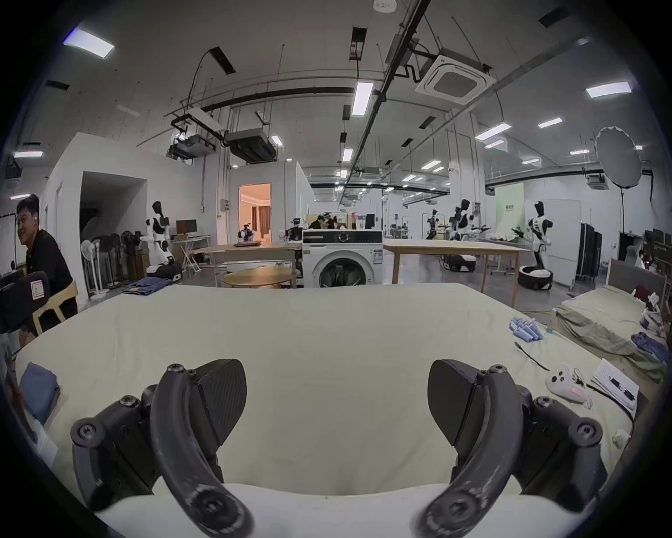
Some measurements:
which farther the spot at x=358, y=332 vs the spot at x=233, y=284 ... The spot at x=233, y=284
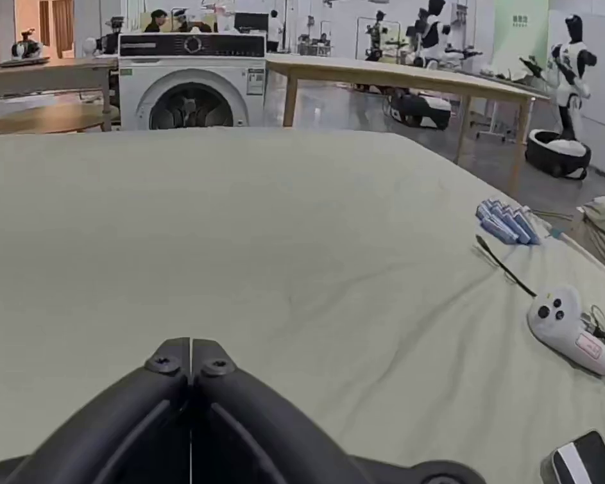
which farther the spot at x=153, y=343 vs the spot at x=71, y=137 ... The spot at x=71, y=137
